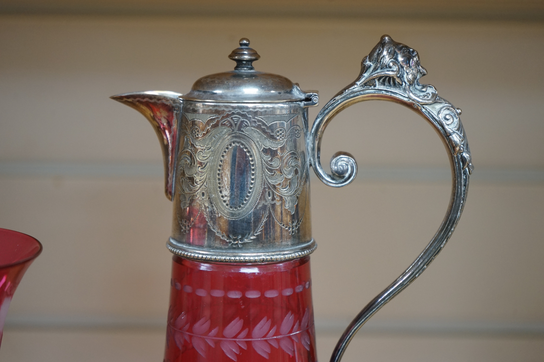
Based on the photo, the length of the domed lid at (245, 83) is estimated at 7 cm.
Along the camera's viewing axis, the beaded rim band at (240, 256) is 48 cm out.
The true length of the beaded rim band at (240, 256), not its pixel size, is 8 cm.
